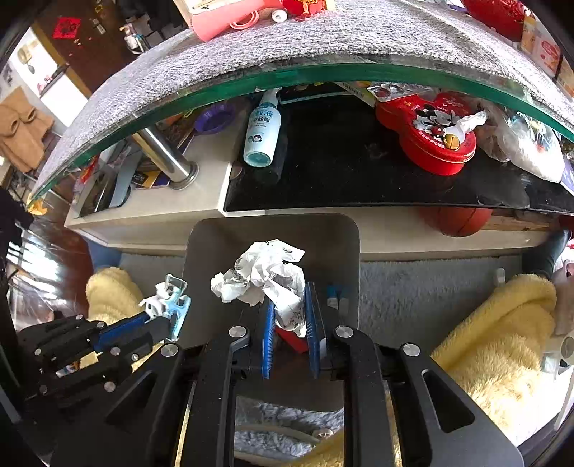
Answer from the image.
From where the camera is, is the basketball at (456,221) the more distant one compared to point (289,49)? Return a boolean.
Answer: true
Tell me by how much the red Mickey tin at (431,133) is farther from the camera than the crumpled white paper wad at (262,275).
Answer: approx. 3.2 inches
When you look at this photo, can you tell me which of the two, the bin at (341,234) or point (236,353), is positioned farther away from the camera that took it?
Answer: the bin at (341,234)
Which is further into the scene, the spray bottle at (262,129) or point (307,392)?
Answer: the spray bottle at (262,129)
